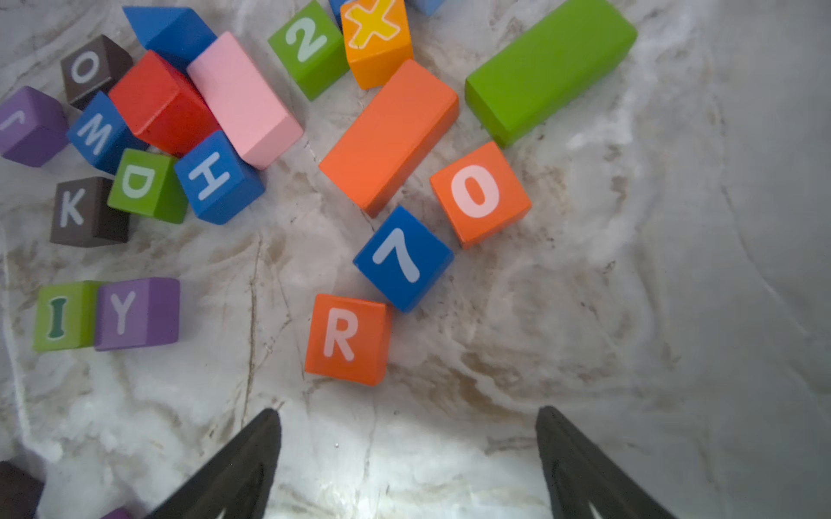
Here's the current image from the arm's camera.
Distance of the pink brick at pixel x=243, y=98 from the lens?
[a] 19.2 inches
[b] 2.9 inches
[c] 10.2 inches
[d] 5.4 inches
[d] 5.4 inches

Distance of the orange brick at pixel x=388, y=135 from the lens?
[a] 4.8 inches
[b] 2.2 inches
[a] 4.8 inches

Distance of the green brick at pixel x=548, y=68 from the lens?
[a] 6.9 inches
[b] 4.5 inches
[b] 4.5 inches

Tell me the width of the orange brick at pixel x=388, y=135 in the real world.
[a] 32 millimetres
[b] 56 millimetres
[a] 32 millimetres

